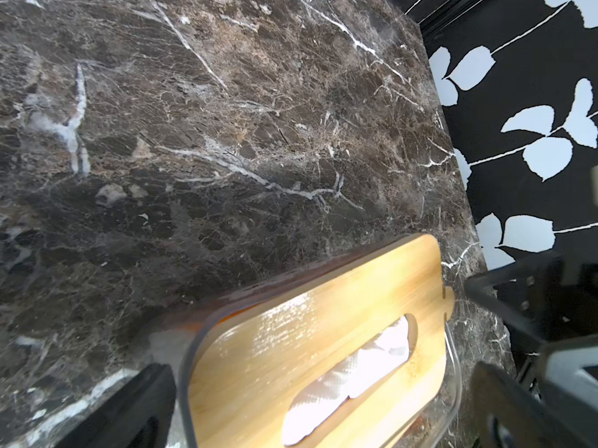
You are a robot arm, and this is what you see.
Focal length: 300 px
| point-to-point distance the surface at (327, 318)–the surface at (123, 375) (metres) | 0.127 |
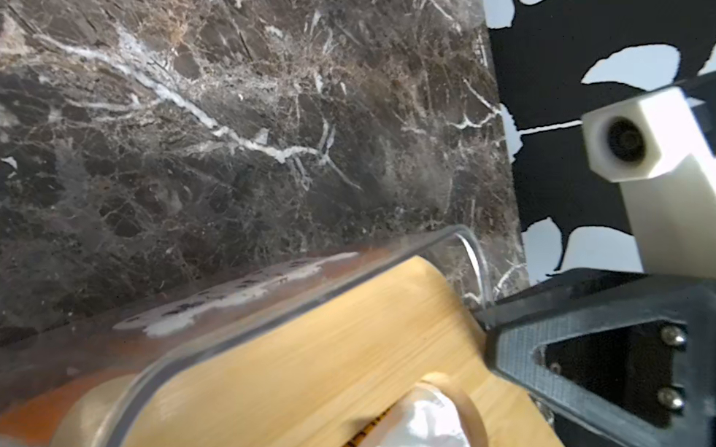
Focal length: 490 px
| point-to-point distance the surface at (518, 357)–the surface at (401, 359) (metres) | 0.059 |
